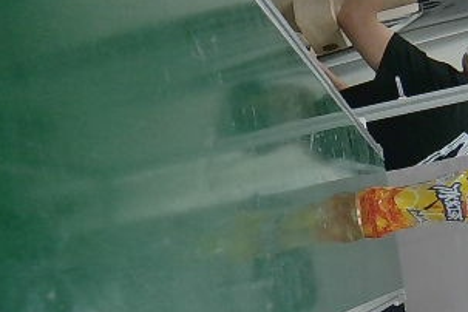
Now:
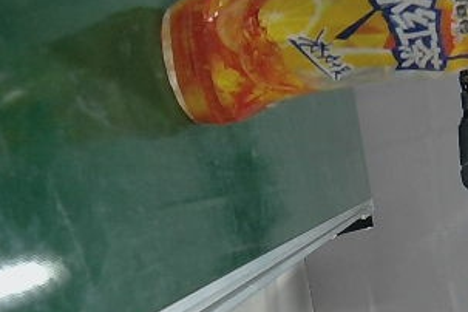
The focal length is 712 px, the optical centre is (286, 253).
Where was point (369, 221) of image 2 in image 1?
[402, 308]
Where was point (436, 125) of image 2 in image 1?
[463, 223]
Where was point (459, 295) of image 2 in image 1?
out of view
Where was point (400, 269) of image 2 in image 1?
out of view
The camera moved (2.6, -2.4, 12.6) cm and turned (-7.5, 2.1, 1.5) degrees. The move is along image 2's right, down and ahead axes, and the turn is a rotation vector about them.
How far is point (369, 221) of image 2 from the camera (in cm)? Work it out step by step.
In image 1: (402, 308)
Lens distortion: small
Without the rotation = (402, 308) rotated by (7.5, -2.1, -1.5) degrees = (375, 212)
Shift in y = 212 − 221 = -9 px, too small to triangulate
Depth ≈ 127.8 cm
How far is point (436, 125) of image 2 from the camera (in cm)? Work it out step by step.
In image 1: (463, 223)
Lens distortion: small
Without the rotation = (463, 223) rotated by (7.5, -2.1, -1.5) degrees = (436, 125)
Shift in x = 436 − 436 = 0 px, too small to triangulate
Depth ≈ 147.9 cm
